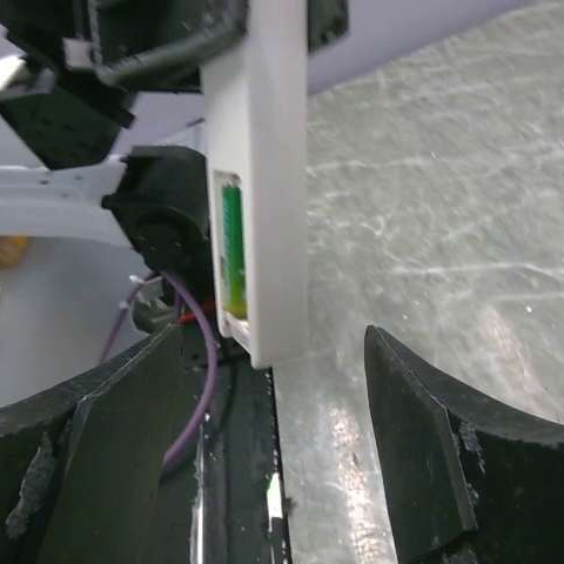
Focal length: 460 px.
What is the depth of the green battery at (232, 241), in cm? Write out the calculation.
Physical size ≈ 4.5 cm
Edge pixels: (230, 182), (235, 316)
Size in pixels = √((235 - 230)² + (316 - 182)²) = 134 px
Distance from the camera = focal length · physical size / size in pixels = 460 · 4.5 / 134 = 15.4 cm
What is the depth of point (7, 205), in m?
0.363
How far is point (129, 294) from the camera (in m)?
0.503
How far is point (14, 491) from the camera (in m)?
0.061
